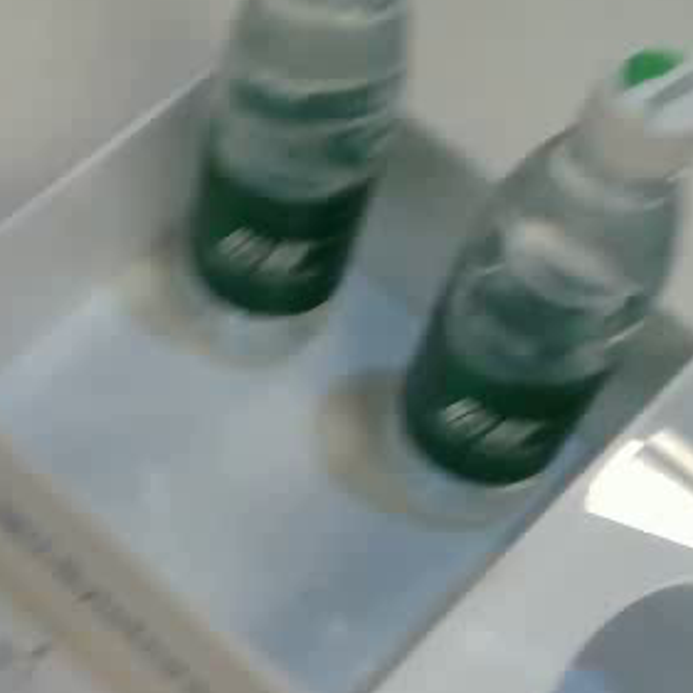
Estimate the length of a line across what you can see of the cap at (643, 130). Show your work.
Actual span ≈ 3.5 cm
Endpoints: (621, 174), (681, 55)
Apparent span = √((681 − 621)² + (174 − 55)²) = 133 px
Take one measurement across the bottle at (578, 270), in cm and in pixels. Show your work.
Actual span ≈ 5.4 cm
Endpoints: (485, 215), (648, 312)
Apparent span = √((648 − 485)² + (312 − 215)²) = 190 px
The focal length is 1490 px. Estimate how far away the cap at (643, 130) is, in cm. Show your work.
Depth = focal length × actual span ÷ apparent span = 1490 × 3.5 ÷ 133 = 39.2 cm
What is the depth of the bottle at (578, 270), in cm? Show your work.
Depth = focal length × actual span ÷ apparent span = 1490 × 5.4 ÷ 190 = 42.3 cm
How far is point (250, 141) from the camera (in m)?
0.454
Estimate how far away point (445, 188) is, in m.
0.518
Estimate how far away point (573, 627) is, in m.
0.515
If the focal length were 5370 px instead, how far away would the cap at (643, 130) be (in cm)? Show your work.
Depth = focal length × actual span ÷ apparent span = 5370 × 3.5 ÷ 133 = 141.3 cm
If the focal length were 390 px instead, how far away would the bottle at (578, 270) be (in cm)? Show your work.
Depth = focal length × actual span ÷ apparent span = 390 × 5.4 ÷ 190 = 11.1 cm
